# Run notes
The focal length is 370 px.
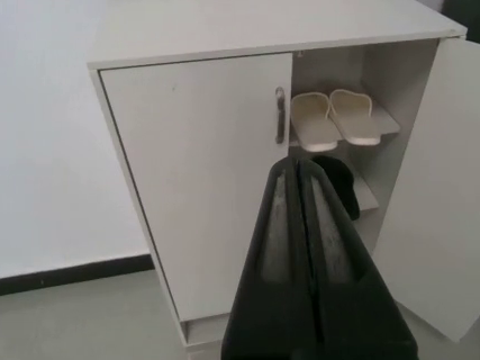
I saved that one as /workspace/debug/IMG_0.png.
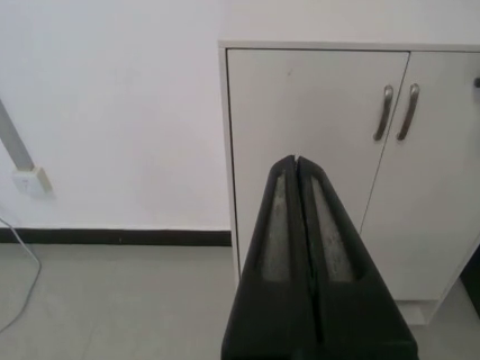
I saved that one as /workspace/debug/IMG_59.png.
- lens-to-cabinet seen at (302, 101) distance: 60.1 centimeters.
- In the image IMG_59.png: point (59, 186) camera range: 119.4 centimeters.
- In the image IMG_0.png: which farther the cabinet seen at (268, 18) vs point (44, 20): Point (44, 20).
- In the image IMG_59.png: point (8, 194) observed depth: 123.4 centimeters.
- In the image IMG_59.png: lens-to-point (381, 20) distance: 60.3 centimeters.
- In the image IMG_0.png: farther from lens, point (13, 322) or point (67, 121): Point (13, 322).
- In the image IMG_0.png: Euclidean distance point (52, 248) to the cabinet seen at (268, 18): 94.4 centimeters.
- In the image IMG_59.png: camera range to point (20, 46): 90.7 centimeters.
